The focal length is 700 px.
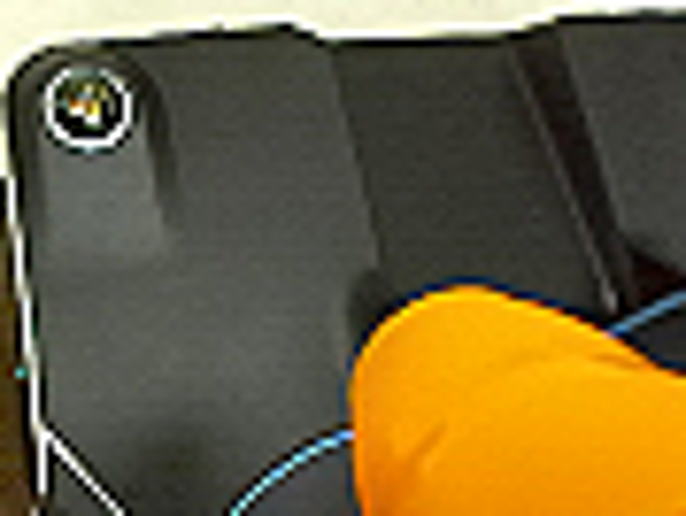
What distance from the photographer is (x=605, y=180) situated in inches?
21.44

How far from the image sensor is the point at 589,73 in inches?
22.35

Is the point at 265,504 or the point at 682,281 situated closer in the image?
the point at 265,504

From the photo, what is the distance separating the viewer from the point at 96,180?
0.416 m

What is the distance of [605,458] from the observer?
0.123m

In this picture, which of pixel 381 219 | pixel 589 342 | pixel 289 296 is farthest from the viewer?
pixel 381 219

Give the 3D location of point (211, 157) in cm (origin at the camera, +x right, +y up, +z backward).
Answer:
(-8.5, 6.4, -44.5)

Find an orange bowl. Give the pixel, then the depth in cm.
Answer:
(589, 481), 12.1 cm

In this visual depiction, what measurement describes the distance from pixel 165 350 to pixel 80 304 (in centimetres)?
5.6

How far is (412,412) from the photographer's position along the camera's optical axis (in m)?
0.161

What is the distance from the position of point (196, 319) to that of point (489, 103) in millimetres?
309

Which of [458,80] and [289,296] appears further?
[458,80]

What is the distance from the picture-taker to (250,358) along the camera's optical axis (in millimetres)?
414

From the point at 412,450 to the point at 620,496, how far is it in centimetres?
4.7

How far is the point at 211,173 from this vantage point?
1.450 feet

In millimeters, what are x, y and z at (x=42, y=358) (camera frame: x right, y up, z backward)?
(-171, -57, -379)

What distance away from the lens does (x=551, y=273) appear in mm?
541

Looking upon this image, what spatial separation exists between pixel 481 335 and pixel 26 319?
30.0 cm
